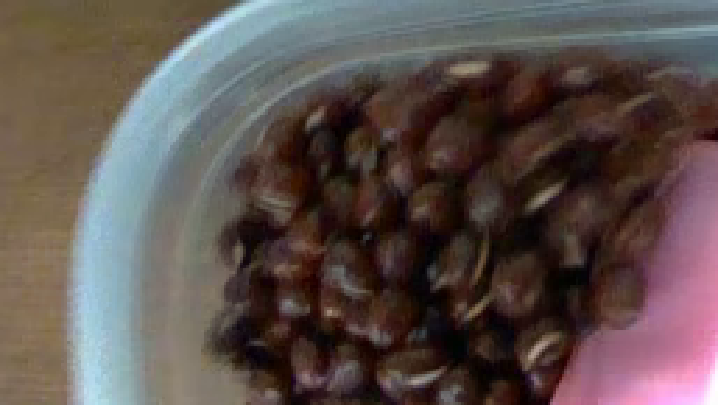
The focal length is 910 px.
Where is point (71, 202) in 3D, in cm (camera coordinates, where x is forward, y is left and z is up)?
(21.2, 6.0, 0.0)

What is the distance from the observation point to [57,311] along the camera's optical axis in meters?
0.215

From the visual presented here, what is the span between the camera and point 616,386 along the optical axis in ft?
0.366

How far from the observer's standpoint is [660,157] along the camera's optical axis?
0.379 ft

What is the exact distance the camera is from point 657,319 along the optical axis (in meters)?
0.111

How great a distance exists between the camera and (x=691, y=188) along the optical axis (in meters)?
0.113

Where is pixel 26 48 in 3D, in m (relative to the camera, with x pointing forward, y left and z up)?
(0.213, 0.069, 0.033)

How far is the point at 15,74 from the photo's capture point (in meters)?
0.215

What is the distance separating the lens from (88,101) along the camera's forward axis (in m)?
0.208

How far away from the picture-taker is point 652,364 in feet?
0.363

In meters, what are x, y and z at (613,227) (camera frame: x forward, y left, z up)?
(0.113, -0.033, -0.003)

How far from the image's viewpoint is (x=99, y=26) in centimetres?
20.6

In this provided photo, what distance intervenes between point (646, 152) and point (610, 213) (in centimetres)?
1.0
